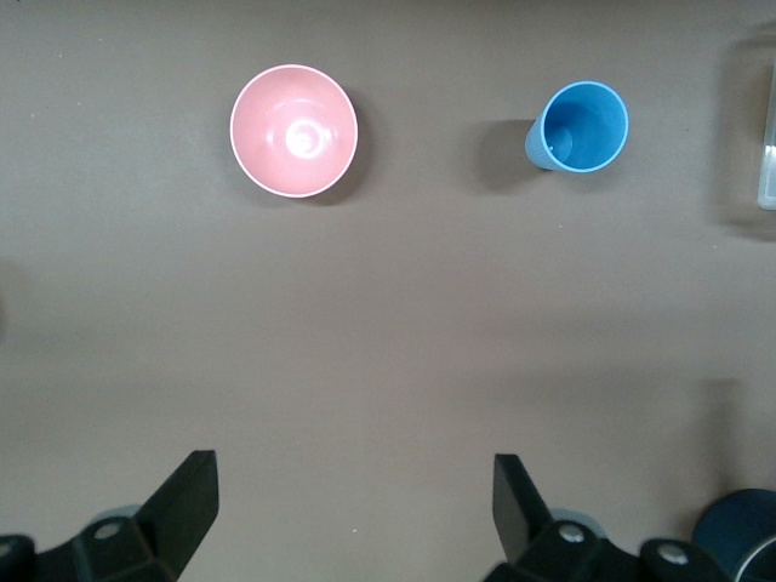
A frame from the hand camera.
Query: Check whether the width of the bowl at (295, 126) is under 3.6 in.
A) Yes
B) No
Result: B
